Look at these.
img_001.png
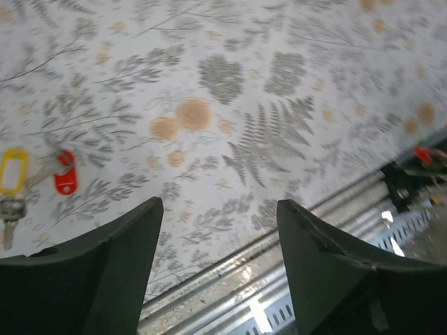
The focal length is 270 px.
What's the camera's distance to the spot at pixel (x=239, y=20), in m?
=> 0.343
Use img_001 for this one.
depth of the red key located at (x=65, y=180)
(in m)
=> 0.290
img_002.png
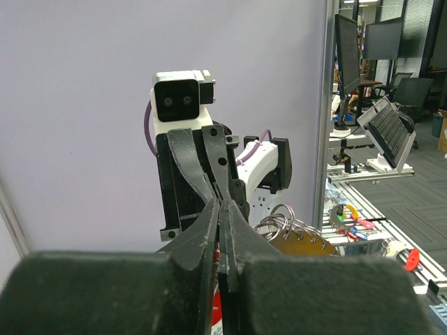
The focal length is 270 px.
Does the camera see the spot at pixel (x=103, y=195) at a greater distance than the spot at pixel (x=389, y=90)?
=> No
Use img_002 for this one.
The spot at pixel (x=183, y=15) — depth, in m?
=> 0.693
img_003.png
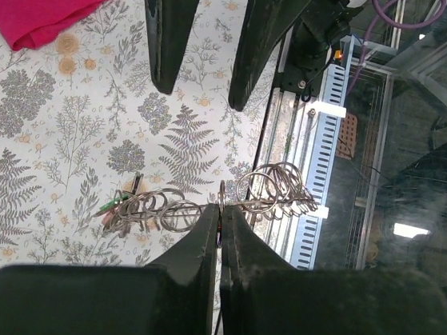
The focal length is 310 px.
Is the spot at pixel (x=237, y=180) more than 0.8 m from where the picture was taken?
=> No
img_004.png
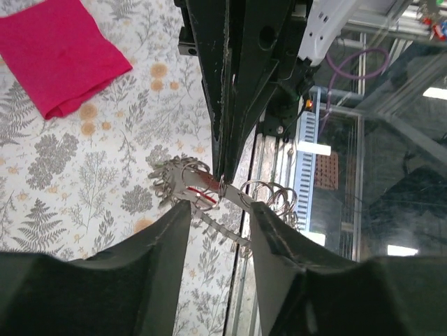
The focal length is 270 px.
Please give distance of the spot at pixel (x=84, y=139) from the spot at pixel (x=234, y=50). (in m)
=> 0.534
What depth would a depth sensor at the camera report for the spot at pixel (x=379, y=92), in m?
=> 0.634
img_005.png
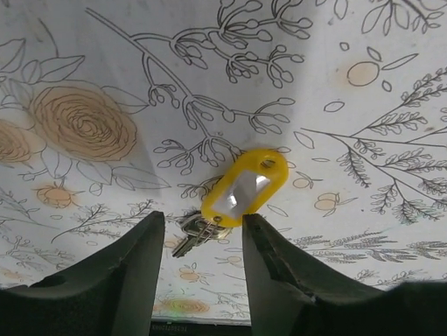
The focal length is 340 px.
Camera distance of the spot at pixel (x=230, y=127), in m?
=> 0.122
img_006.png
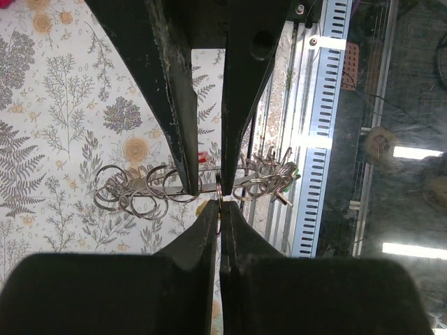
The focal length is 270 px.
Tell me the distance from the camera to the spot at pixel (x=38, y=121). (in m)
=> 0.436
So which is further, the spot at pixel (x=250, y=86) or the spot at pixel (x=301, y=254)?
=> spot at pixel (x=301, y=254)
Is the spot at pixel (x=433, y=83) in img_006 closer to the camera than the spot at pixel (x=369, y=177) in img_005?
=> No
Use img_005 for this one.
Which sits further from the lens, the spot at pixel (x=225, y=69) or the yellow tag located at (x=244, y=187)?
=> yellow tag located at (x=244, y=187)
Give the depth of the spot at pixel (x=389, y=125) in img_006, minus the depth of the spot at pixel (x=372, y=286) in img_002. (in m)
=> 0.411
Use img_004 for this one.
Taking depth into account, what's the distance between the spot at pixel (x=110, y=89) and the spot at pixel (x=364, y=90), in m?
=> 0.585
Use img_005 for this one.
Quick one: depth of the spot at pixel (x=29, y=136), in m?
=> 0.130
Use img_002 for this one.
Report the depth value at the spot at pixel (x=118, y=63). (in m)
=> 0.733
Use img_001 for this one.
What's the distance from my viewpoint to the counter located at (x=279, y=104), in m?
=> 0.364
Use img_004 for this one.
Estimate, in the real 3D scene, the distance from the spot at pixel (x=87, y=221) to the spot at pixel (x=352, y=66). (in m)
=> 0.688
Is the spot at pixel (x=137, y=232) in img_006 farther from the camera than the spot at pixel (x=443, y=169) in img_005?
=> Yes
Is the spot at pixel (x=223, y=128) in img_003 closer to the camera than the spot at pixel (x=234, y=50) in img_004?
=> No
